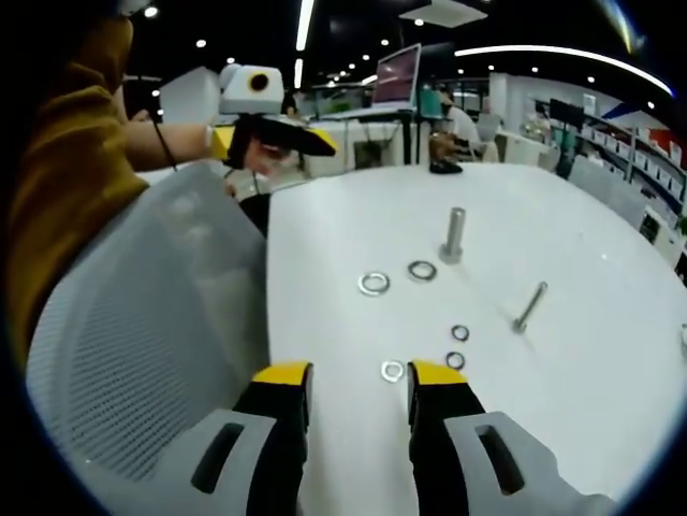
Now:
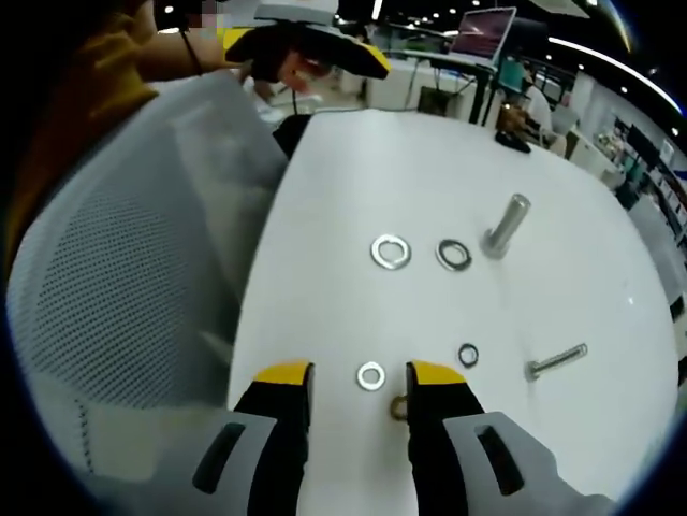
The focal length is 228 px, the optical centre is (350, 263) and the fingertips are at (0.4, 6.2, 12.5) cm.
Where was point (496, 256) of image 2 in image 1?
[455, 260]
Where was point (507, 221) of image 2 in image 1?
[453, 231]
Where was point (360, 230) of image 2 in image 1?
[342, 274]
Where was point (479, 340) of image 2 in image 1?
[464, 320]
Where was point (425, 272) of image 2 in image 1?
[403, 289]
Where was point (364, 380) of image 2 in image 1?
[387, 375]
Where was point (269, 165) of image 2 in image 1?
[250, 244]
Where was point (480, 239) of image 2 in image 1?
[437, 252]
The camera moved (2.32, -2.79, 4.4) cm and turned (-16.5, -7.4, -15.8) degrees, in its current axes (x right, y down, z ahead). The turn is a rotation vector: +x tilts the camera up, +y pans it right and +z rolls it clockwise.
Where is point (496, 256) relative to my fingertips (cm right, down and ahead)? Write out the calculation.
In image 1: (455, 260)
Lens distortion: too large to triangulate
Depth by eye ≈ 19.1 cm
Right of the camera ≈ 14.3 cm
Down from the camera ≈ -0.7 cm
Offset = (right, down, depth) − fingertips = (14.3, -0.7, 19.1) − (0.4, 6.2, 12.5) = (13.9, -6.9, 6.6) cm
Would closing now pinch that exact spot? no
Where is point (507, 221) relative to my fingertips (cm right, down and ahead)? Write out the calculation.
In image 1: (453, 231)
Lens distortion: too large to triangulate
Depth by eye ≈ 16.4 cm
Right of the camera ≈ 13.7 cm
Down from the camera ≈ -3.6 cm
Offset = (right, down, depth) − fingertips = (13.7, -3.6, 16.4) − (0.4, 6.2, 12.5) = (13.3, -9.8, 3.9) cm
Would closing now pinch that exact spot? no
